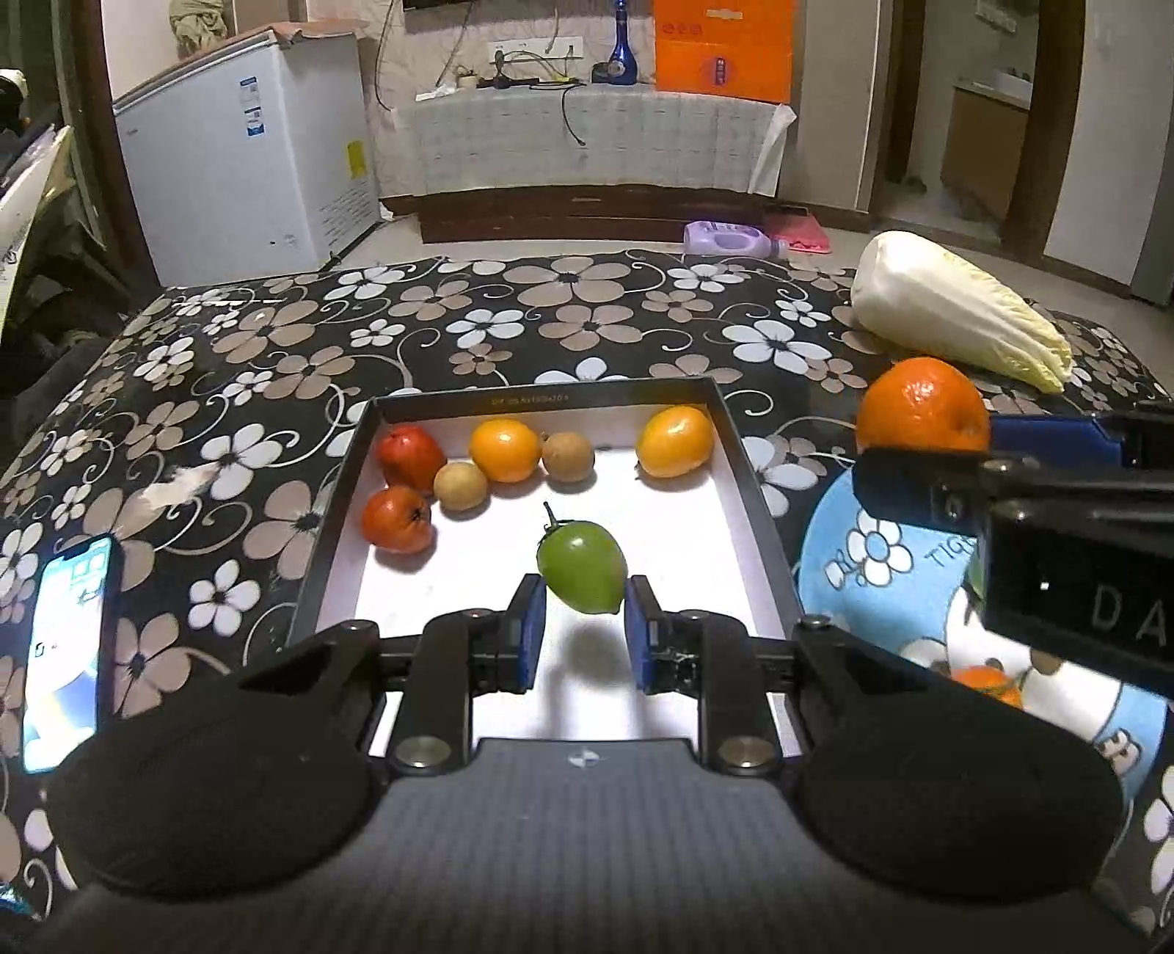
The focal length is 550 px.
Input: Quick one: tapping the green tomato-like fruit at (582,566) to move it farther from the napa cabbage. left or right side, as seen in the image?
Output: right
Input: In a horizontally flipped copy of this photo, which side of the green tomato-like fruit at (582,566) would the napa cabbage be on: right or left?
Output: left
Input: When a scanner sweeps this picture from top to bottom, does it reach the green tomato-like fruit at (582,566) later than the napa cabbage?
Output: yes
